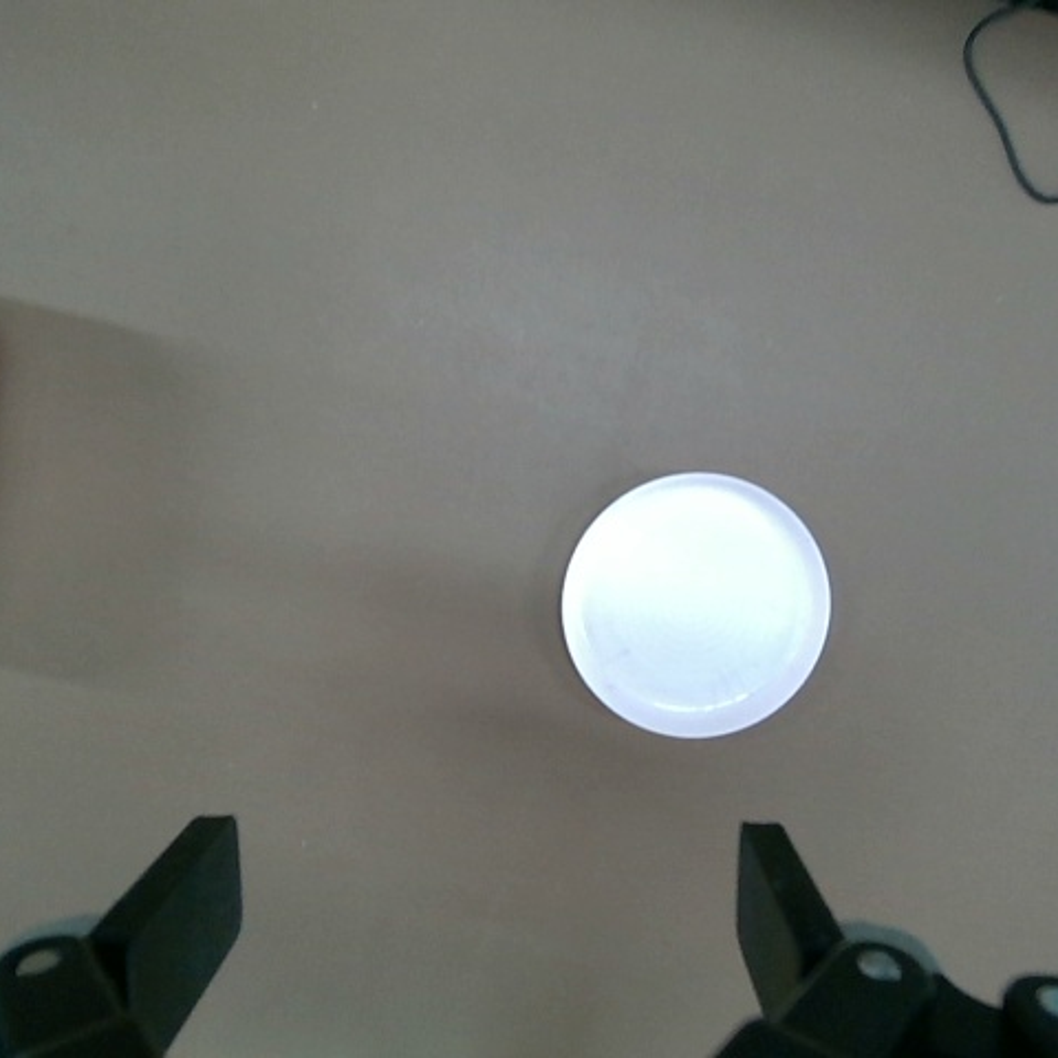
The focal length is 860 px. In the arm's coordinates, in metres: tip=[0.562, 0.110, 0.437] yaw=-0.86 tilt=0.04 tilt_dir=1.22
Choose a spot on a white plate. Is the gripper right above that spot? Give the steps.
White plate: at (697, 605)
Where the gripper would land: (547, 568)
Error right in the picture: about 0.105 m
Error up in the picture: about -0.027 m
Picture right, in the arm's axes = (cos(yaw), sin(yaw)) = (cos(-0.86), sin(-0.86)) = (0.652, -0.758)
Picture up, in the arm's axes = (-sin(yaw), cos(yaw)) = (0.758, 0.652)
Move = error right * picture right + error up * picture up = 0.105 * (0.652, -0.758) + (-0.027) * (0.758, 0.652) = (0.048, -0.097) m
Target = tip + move = (0.562, 0.110) + (0.048, -0.097) = (0.610, 0.013) m
Distance to move = sqrt(0.048^2 + (-0.097)^2) = 0.108 m
Lined up (within 0.02 m)? 0.108 >= 0.02, so no
